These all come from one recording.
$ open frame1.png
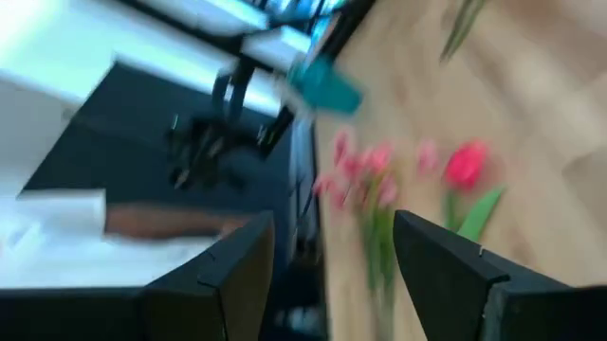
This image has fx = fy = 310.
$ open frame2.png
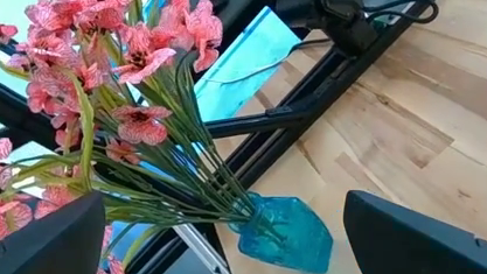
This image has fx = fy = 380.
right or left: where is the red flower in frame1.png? right
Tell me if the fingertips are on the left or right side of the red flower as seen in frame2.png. right
